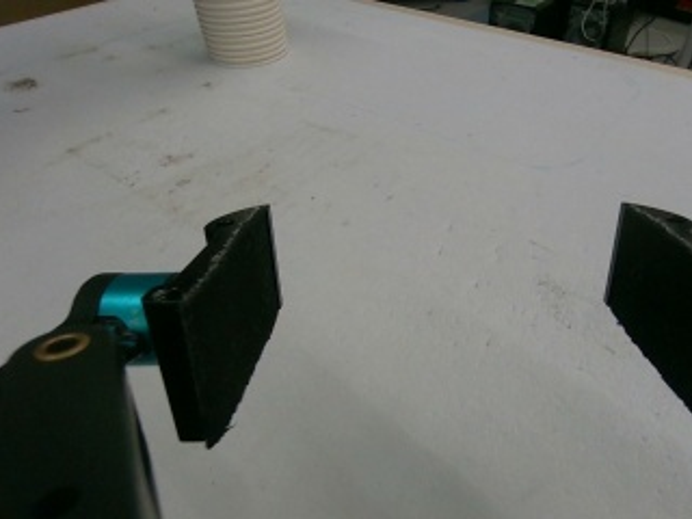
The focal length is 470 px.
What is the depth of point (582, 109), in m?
0.348
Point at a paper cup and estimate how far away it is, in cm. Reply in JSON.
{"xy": [243, 24], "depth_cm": 39.1}
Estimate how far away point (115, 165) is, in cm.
29.9
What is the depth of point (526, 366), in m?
0.188
